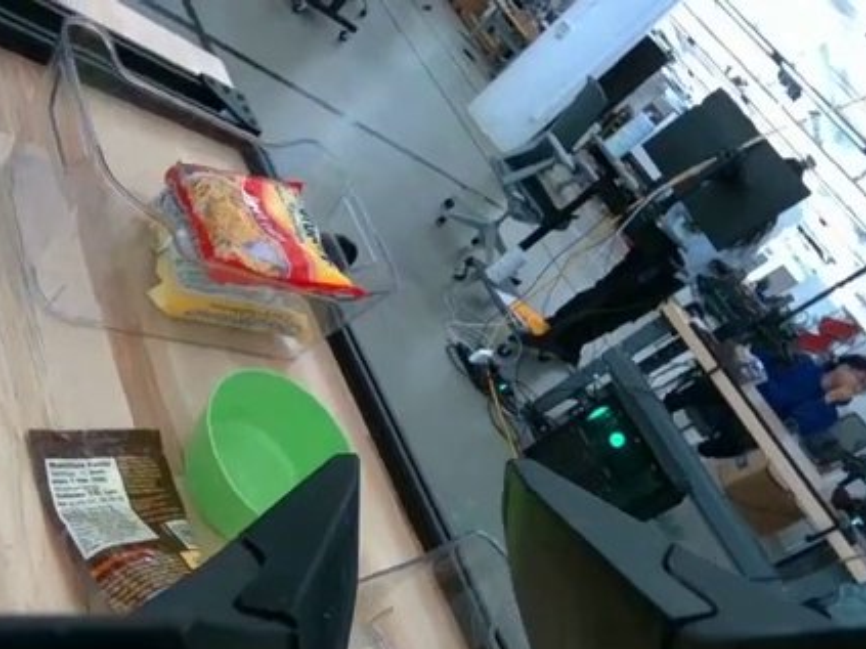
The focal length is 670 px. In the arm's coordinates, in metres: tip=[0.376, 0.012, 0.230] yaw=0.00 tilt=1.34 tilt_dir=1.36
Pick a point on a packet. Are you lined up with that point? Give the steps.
Packet: pixel (107, 488)
Where the gripper would land if it went straight down: below the image
Gap right in the image ≈ 0.011 m
Gap up in the image ≈ 0.166 m
Image right, in the arm's axes = (cos(yaw), sin(yaw)) = (cos(0.00), sin(0.00)) = (1.000, 0.000)
Image up, in the arm's axes = (-sin(yaw), cos(yaw)) = (0.000, 1.000)
Move = gap right × image right + gap up × image up = 0.011 × (1.000, 0.000) + 0.166 × (0.000, 1.000) = (0.011, 0.166) m
New position = tip + move = (0.376, 0.012) + (0.011, 0.166) = (0.387, 0.178) m
Distance to move = √(0.011² + 0.166²) = 0.166 m
Lined up (within 0.02 m)? 0.166 ≥ 0.02, so no
